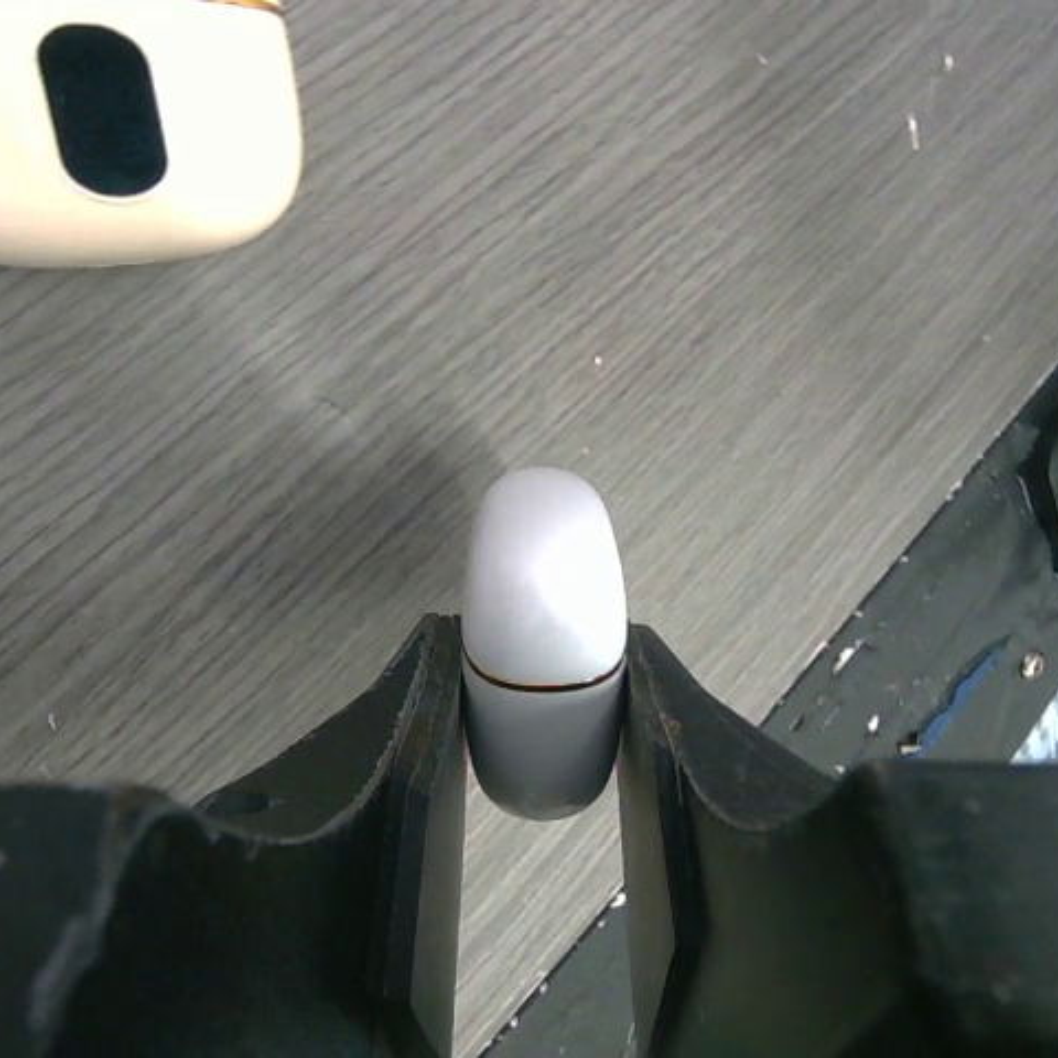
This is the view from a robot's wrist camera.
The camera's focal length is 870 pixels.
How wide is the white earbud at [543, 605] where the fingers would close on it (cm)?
2.1 cm.

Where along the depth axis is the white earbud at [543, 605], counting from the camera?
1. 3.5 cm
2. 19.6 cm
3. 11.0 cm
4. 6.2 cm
3

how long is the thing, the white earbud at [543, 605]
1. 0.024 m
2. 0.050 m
2

